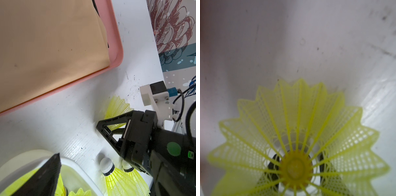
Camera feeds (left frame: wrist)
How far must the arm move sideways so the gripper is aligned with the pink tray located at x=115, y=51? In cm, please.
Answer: 2.0cm to the right
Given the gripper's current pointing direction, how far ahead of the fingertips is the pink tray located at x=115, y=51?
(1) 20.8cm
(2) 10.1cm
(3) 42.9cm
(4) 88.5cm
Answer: 1
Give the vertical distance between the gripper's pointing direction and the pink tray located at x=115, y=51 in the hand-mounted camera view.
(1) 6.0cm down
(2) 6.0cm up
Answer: 2
